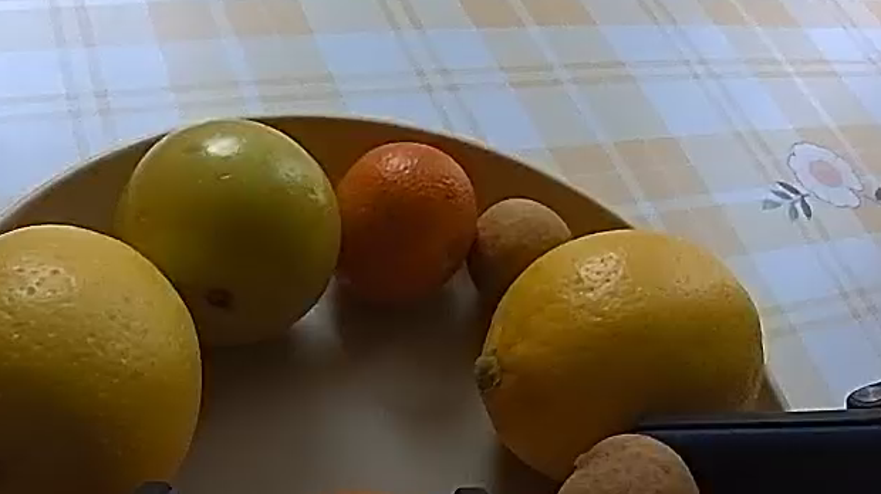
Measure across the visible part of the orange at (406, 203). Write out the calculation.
Real size ~ 3.6 cm
Edges: (405, 142), (409, 302)
Size in pixels = sqrt((409 - 405)**2 + (302 - 142)**2) = 160 px
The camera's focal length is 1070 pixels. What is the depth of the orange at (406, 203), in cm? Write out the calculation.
Distance = focal length * real size / size in pixels = 1070 * 3.6 / 160 = 24.1 cm
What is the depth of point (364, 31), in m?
0.328
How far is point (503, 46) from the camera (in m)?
0.337
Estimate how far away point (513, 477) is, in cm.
22.8
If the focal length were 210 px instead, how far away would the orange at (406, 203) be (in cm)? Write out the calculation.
Distance = focal length * real size / size in pixels = 210 * 3.6 / 160 = 4.7 cm
